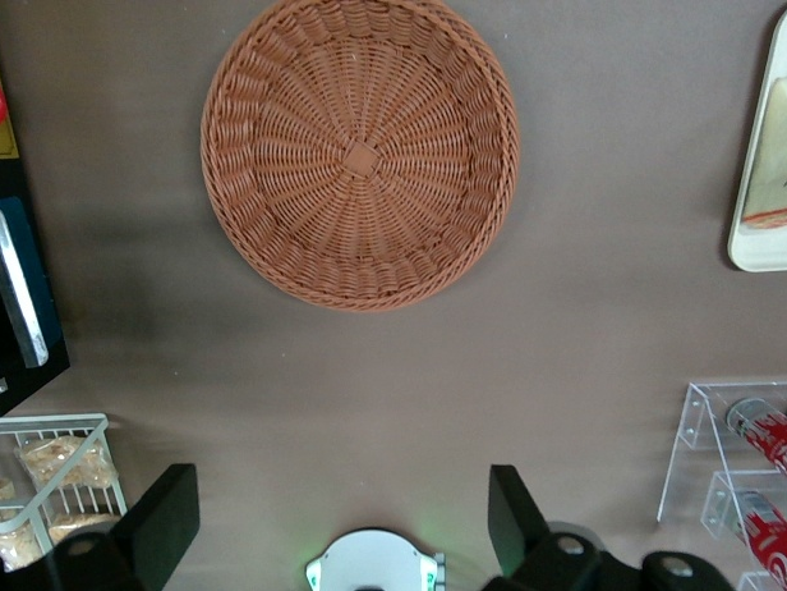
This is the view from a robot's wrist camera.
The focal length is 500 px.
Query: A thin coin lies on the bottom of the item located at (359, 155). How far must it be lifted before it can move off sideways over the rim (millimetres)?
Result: 46
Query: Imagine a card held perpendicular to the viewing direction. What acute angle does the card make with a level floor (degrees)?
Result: 20
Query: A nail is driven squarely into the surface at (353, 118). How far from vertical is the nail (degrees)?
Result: 1
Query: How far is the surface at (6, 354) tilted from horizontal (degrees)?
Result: 90
